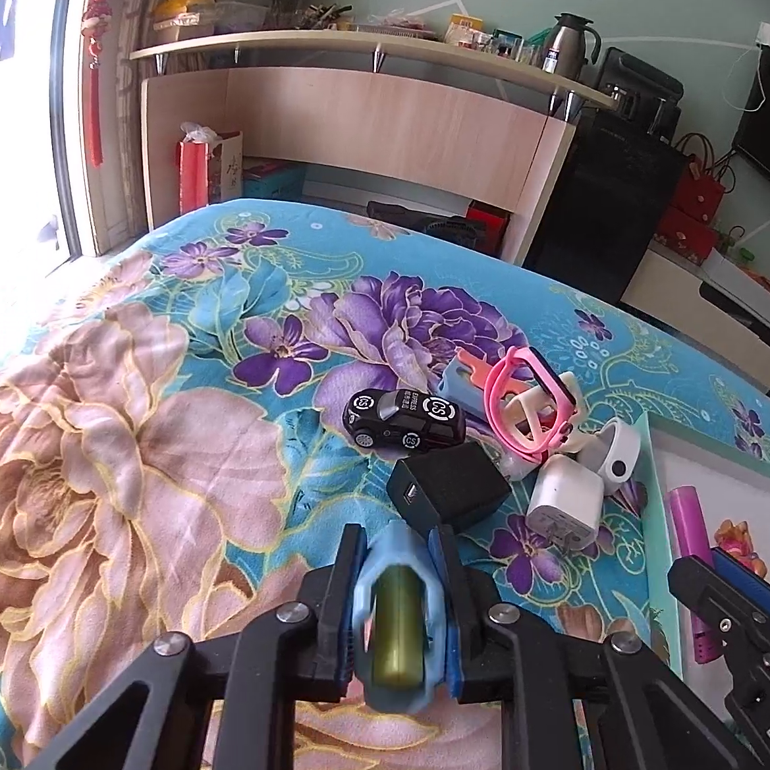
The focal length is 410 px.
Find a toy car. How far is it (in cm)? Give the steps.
Position in the image: (398, 418)
Edges: (343, 417), (465, 422)
Span in the image = √((465 - 343)² + (422 - 417)²) = 122 px
True span ≈ 7.1 cm
Depth = focal length × true span / span in the image = 410 × 7.1 / 122 = 23.9 cm
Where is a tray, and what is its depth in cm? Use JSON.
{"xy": [738, 487], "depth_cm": 28.1}
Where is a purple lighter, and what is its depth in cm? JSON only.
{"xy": [683, 498], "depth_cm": 14.2}
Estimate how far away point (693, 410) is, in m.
0.34
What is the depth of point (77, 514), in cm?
16.7
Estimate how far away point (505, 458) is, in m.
0.24
